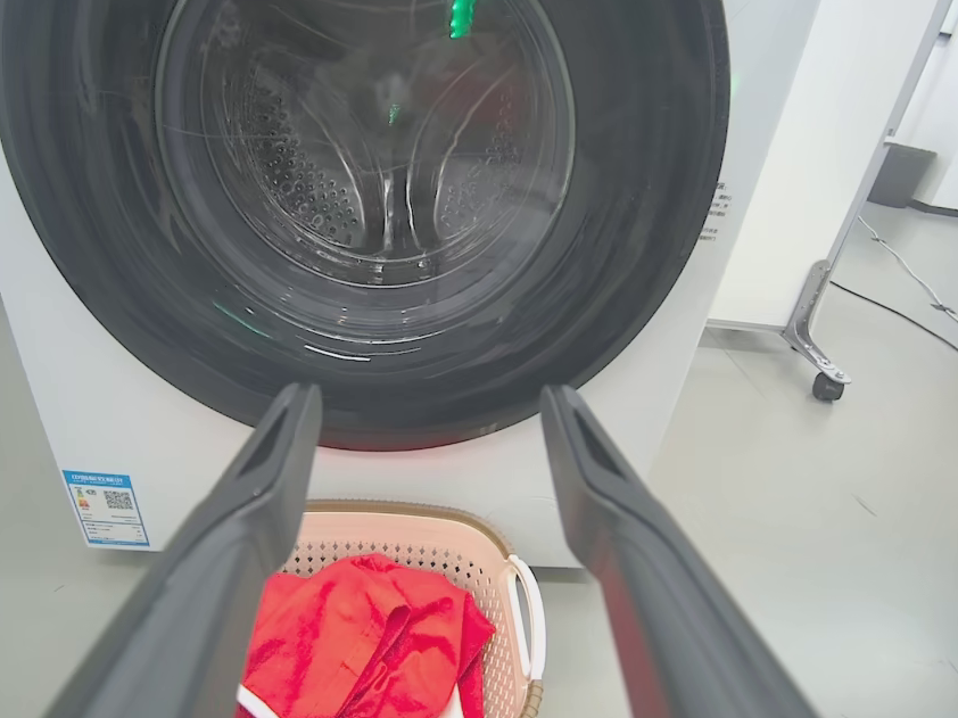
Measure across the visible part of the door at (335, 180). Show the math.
Physical span ≈ 45.7 cm
Endpoints: (14, 180), (715, 180)
Span in pixels = 715 − 14 = 701 px
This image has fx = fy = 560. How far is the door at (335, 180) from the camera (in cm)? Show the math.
Depth = focal length × physical span ÷ span in pixels = 560 × 45.7 ÷ 701 = 36.5 cm
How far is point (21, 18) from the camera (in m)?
0.325
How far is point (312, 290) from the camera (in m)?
0.472
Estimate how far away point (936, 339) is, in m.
1.364
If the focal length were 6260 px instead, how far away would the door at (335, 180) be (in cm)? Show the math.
Depth = focal length × physical span ÷ span in pixels = 6260 × 45.7 ÷ 701 = 408.1 cm
